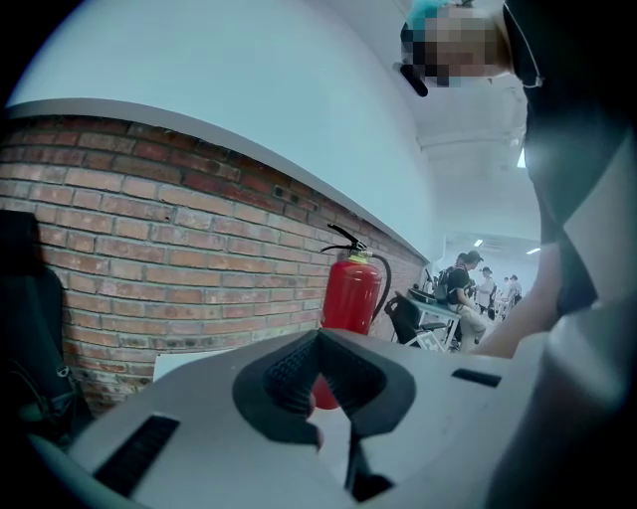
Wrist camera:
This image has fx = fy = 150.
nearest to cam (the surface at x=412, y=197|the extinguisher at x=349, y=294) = The extinguisher at x=349, y=294.
